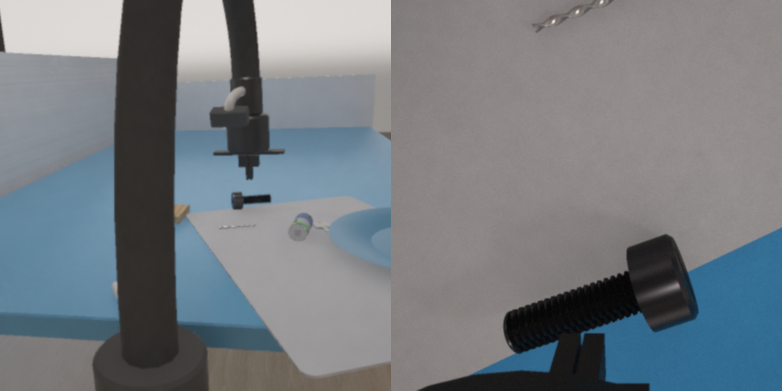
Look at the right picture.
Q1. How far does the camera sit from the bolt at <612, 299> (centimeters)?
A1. I'd estimate 14.4 centimeters.

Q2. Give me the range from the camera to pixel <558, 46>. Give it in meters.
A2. Estimated at 0.145 meters.

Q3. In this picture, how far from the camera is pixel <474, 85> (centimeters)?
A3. Pixel <474, 85> sits about 15.3 centimeters away.

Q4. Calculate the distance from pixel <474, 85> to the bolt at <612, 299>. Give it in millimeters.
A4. Around 86 millimeters.

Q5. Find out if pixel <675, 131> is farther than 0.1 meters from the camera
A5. yes

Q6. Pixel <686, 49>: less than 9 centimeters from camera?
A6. no

